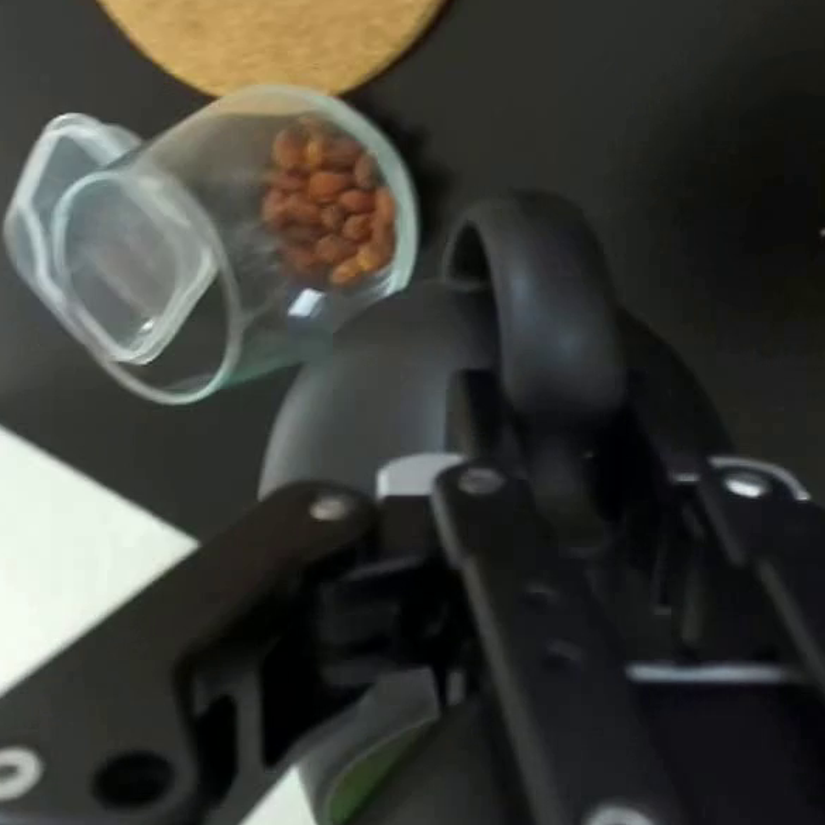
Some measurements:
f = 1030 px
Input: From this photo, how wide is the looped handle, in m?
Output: 0.019 metres.
